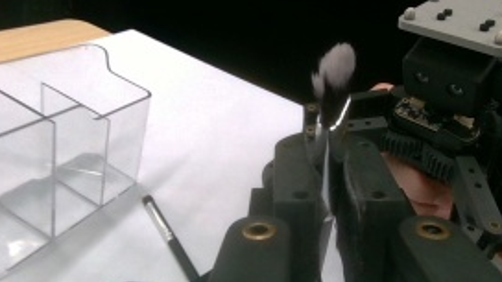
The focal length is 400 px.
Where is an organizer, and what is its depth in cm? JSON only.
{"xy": [19, 131], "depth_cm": 19.4}
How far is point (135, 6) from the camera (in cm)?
112.5
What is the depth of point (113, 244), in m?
0.28
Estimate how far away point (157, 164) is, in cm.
35.8
